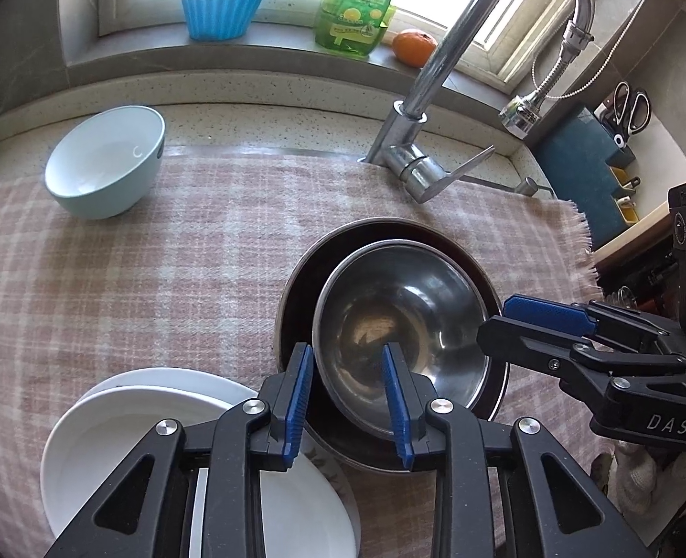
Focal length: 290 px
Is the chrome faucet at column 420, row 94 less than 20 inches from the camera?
Yep

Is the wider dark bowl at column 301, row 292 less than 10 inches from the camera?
Yep

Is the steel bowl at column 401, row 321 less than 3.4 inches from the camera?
Nope

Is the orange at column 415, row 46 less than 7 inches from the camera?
Nope

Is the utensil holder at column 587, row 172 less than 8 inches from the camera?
Nope

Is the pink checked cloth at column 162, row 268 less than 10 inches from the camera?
Yep

